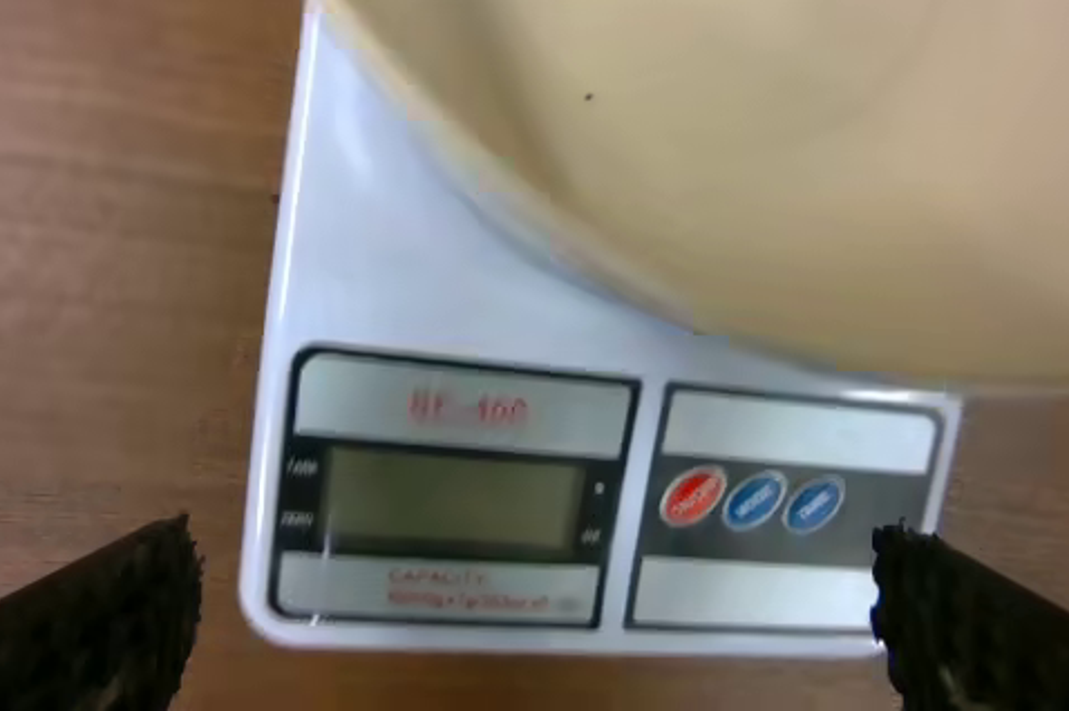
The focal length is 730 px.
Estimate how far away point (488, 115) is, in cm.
11.5
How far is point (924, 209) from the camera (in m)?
0.121
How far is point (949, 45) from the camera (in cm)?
13.8
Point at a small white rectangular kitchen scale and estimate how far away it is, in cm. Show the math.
Position in the image: (557, 479)
Edges: (267, 324), (958, 410)
Size in the image = sqrt((958 - 267)^2 + (410 - 324)^2) = 696 px
True size: about 15.0 cm
Distance = focal length * true size / size in the image = 730 * 15.0 / 696 = 15.7 cm
